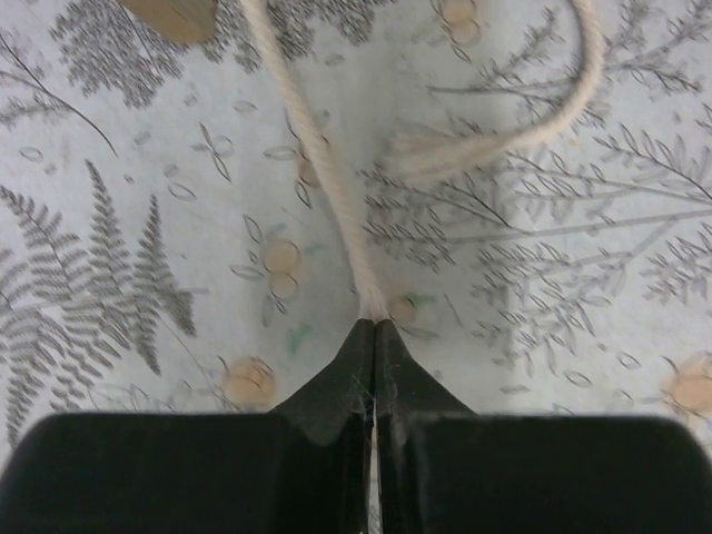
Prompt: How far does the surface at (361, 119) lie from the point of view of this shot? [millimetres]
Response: 153

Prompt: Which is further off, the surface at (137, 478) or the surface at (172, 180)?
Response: surface at (172, 180)

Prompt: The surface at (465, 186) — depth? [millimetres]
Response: 147

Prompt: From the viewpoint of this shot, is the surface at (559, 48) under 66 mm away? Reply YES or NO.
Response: NO

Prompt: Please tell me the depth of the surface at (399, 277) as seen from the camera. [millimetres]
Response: 151

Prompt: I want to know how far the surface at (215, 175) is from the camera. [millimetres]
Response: 163

